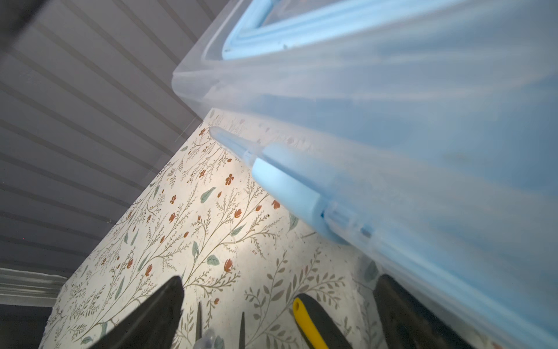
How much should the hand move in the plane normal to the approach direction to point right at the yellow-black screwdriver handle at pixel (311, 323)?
Right: 0.020 m, then down: 0.041 m
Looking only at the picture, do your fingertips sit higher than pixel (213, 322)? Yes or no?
Yes
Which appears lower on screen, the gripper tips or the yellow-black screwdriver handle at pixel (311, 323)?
The yellow-black screwdriver handle at pixel (311, 323)
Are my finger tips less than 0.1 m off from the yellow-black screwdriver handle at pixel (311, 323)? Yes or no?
Yes
